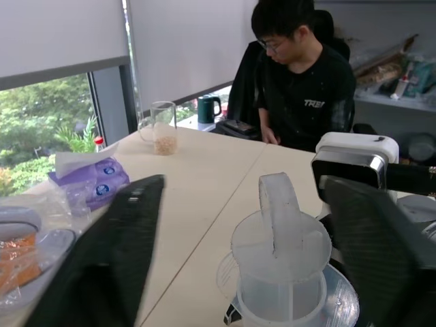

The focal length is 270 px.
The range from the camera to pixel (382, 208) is seven centimetres.
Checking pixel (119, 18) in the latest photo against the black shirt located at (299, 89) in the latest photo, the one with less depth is pixel (119, 18) in the latest photo.
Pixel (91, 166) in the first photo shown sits forty-five centimetres from the camera.
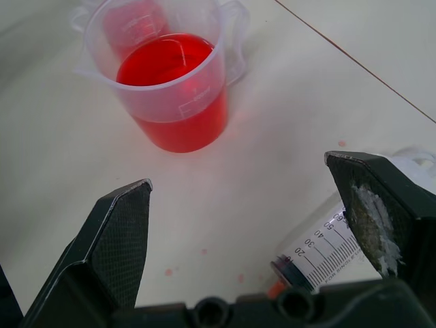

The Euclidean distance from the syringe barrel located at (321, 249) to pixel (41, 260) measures twenty-two centimetres.
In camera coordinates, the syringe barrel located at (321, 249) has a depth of nineteen centimetres.
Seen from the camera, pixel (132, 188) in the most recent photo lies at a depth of nine centimetres.
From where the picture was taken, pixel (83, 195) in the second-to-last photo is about forty centimetres away.
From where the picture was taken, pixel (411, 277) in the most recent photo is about six centimetres away.
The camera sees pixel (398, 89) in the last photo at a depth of twenty-five centimetres.
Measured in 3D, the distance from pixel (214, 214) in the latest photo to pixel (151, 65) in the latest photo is fourteen centimetres.
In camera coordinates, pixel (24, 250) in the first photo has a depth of thirty-two centimetres.
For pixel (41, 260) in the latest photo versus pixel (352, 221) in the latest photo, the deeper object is pixel (41, 260) in the latest photo.
